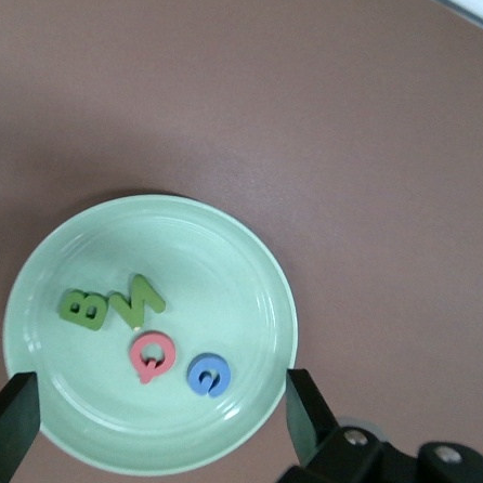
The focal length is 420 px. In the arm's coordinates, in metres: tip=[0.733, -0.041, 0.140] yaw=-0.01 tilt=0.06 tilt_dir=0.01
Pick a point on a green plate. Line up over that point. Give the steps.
Green plate: at (222, 285)
Going straight down, the gripper lands at: (160, 287)
Offset right in the image ≈ 0.044 m
Offset up in the image ≈ 0.001 m
Image right, in the arm's axes = (cos(yaw), sin(yaw)) = (cos(-0.01), sin(-0.01)) = (1.000, -0.010)
Image up, in the arm's axes = (-sin(yaw), cos(yaw)) = (0.010, 1.000)
Move = offset right × image right + offset up × image up = 0.044 × (1.000, -0.010) + 0.001 × (0.010, 1.000) = (0.044, 0.001) m
Target = tip + move = (0.733, -0.041) + (0.044, 0.001) = (0.777, -0.040) m
Length of the move = √(0.044² + 0.001²) = 0.044 m
Lined up before the move (within 0.02 m)? 0.044 ≥ 0.02, so no
